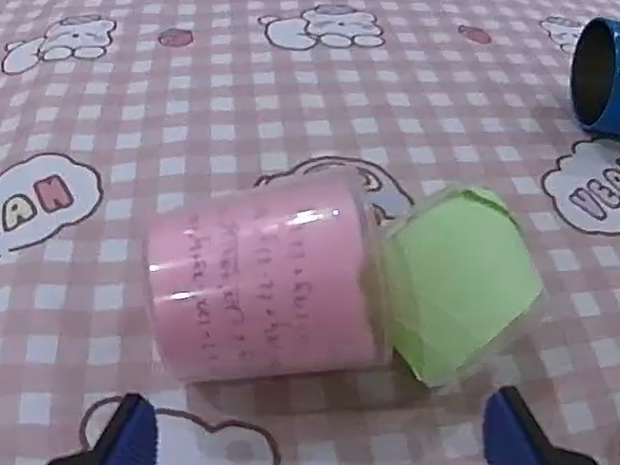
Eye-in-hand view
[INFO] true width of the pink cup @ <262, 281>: 0.06 m
